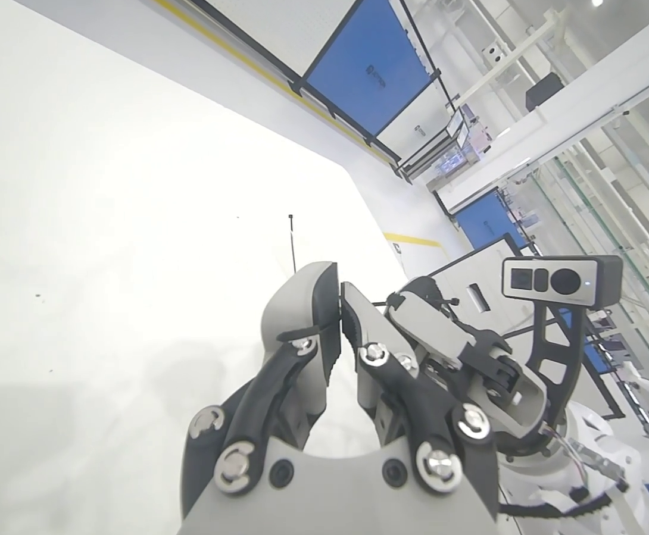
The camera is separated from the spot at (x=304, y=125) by 220 cm.
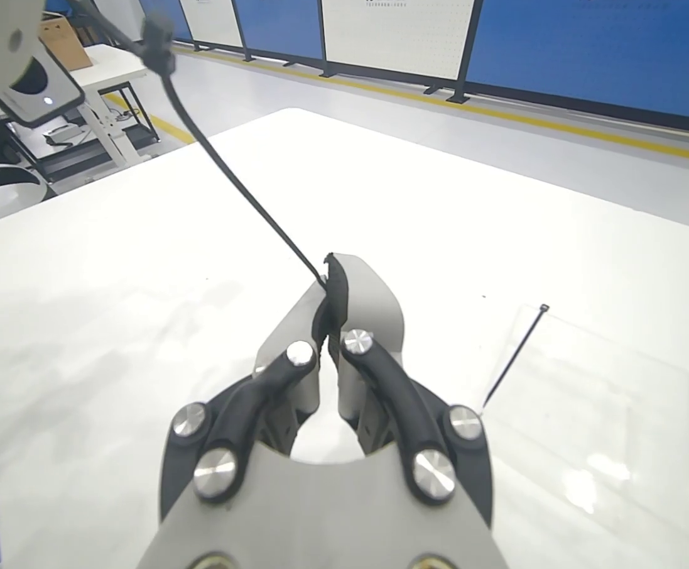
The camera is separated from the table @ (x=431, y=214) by 35 cm.
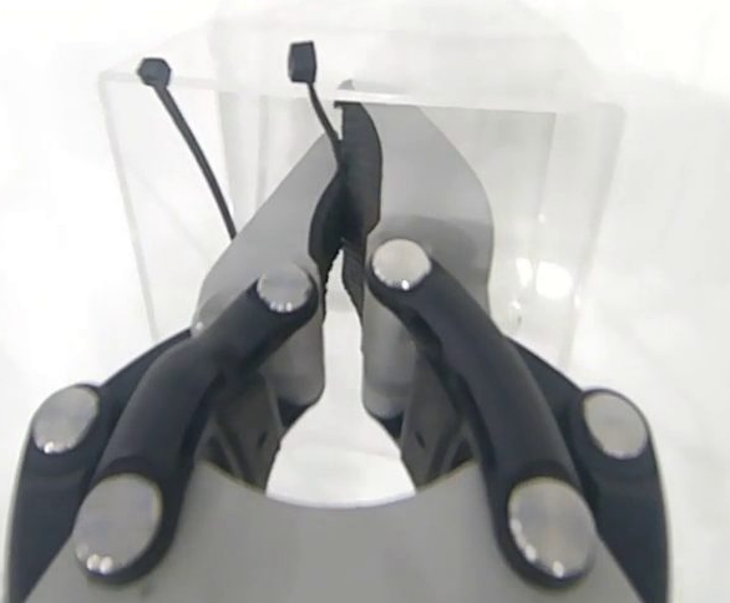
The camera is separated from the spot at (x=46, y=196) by 17 cm.
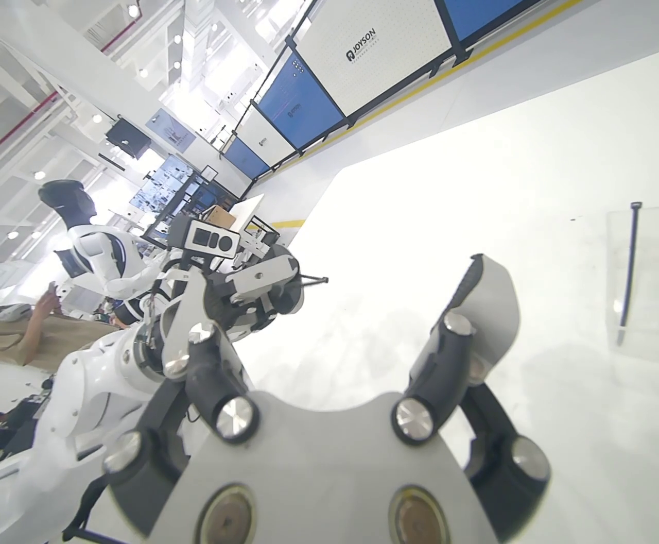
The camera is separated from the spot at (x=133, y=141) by 435 cm.
